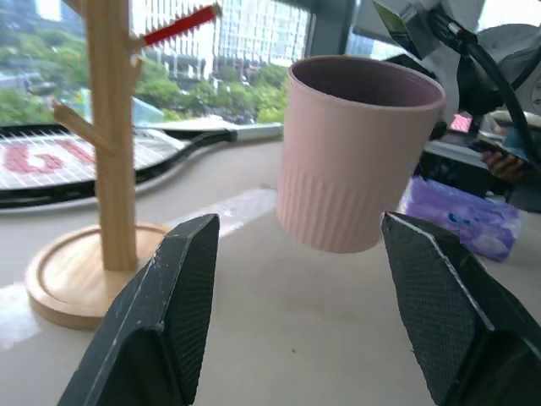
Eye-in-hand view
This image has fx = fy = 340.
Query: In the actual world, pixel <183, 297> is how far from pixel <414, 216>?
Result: 402 mm
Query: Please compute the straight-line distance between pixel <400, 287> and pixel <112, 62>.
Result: 196 mm
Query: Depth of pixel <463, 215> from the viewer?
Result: 403 mm
